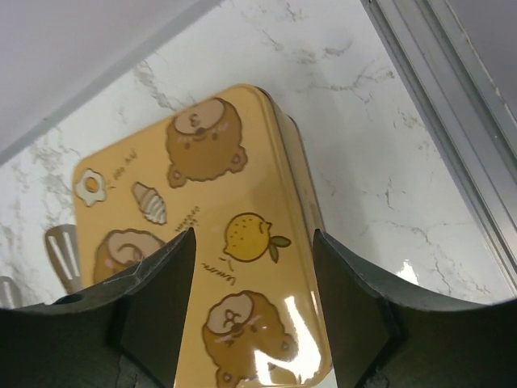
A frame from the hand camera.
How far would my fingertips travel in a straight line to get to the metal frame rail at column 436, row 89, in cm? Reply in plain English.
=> The metal frame rail at column 436, row 89 sits 17.6cm from the gripper's fingertips.
